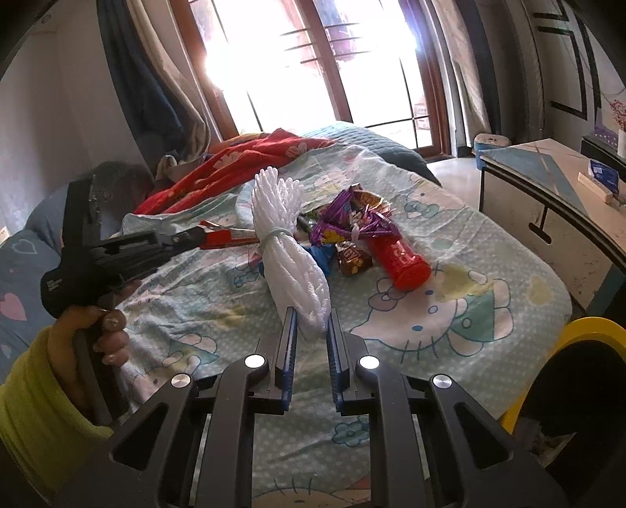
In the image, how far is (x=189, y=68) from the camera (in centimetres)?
100.6

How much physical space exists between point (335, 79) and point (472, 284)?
5.473ft

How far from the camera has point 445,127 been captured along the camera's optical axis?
5.011 feet

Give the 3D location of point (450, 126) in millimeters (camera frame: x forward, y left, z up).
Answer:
(1487, -1126, 1056)

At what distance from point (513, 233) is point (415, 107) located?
1425 millimetres

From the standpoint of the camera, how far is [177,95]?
0.93 metres

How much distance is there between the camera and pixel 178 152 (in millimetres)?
1061

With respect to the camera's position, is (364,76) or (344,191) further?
(364,76)

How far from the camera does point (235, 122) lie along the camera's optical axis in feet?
4.66

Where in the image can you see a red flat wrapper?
[231, 237]

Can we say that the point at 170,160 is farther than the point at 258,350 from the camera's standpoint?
Yes

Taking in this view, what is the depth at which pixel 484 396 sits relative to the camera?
10.1 centimetres

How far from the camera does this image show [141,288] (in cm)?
31.9

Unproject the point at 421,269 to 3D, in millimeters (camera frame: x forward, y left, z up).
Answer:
(176, -87, -10)

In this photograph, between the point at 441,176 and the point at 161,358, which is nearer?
the point at 161,358

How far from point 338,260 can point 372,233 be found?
0.04m

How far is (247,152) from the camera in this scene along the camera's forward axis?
0.52m

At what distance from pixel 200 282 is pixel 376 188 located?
267 millimetres
